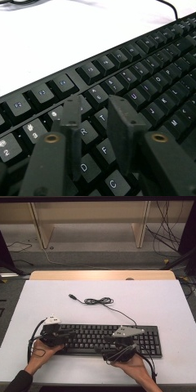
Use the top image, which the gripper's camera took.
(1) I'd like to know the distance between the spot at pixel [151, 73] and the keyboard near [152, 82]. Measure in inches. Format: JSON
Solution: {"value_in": 0.5}
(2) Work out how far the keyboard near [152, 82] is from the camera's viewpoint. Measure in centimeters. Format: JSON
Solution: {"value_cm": 16.6}
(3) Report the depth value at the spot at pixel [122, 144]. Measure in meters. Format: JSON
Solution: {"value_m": 0.078}
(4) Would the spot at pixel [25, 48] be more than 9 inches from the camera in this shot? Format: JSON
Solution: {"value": false}
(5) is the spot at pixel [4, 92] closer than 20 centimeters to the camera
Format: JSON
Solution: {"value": true}
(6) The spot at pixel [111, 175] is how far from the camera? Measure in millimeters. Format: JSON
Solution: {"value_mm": 111}
